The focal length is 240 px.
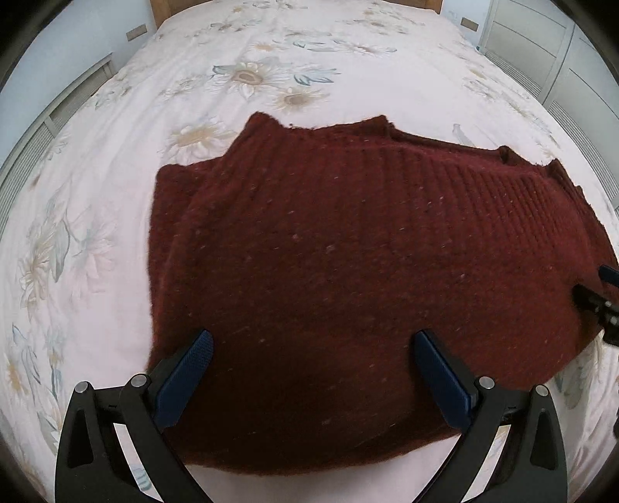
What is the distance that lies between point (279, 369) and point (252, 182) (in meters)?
0.104

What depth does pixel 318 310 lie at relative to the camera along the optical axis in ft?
0.350

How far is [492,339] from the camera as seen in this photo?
0.098 m

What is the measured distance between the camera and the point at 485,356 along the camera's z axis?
95mm

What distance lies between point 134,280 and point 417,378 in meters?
0.188

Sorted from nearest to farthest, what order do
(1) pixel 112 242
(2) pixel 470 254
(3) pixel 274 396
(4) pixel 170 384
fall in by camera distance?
(4) pixel 170 384, (3) pixel 274 396, (2) pixel 470 254, (1) pixel 112 242

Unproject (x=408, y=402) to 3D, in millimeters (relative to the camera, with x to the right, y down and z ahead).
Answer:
(45, 66, 90)

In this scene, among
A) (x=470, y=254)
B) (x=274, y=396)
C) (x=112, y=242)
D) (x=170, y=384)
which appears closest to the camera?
(x=170, y=384)

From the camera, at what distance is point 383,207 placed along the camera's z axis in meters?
0.127

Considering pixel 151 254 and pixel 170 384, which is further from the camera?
pixel 151 254

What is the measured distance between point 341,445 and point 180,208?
0.520ft

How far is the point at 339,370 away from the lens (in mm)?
97

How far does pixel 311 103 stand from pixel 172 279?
0.221 metres

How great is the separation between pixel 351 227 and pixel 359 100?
19.6 cm

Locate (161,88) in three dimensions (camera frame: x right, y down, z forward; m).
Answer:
(-0.266, -0.306, 0.274)

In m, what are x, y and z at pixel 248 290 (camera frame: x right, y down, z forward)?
(-0.030, 0.014, 0.110)

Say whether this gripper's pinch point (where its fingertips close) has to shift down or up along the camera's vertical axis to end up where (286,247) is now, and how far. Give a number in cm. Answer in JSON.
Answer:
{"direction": "up", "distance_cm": 4.1}

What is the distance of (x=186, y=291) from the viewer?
10.8 cm

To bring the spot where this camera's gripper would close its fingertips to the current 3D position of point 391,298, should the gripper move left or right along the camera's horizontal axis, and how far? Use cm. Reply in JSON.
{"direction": "right", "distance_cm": 3.9}

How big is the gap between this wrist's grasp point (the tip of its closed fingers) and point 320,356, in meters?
0.032

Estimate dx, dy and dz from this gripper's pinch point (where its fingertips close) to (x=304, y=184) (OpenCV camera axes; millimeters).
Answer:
(-4, -79, 4)

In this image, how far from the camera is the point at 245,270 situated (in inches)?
4.47

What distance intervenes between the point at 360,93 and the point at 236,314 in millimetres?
273

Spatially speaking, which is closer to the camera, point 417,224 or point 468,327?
point 468,327

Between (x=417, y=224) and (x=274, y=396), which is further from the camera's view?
(x=417, y=224)

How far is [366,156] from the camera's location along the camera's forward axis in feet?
0.483

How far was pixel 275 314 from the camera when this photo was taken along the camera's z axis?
107mm
